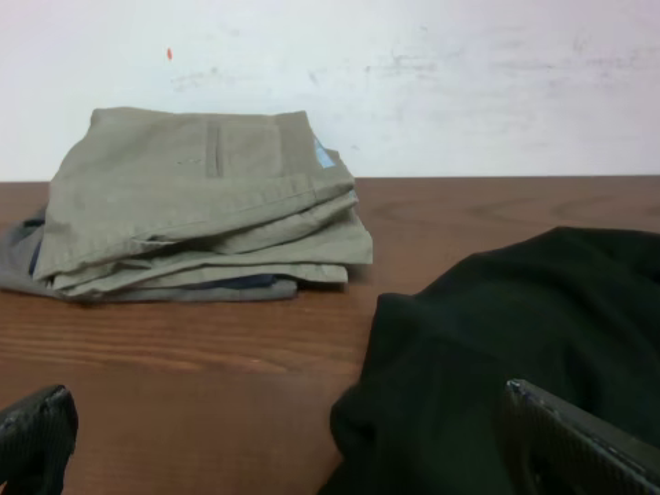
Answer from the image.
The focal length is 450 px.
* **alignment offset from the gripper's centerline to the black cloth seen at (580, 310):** right: 19 cm / down: 9 cm
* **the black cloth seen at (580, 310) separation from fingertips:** 27 cm
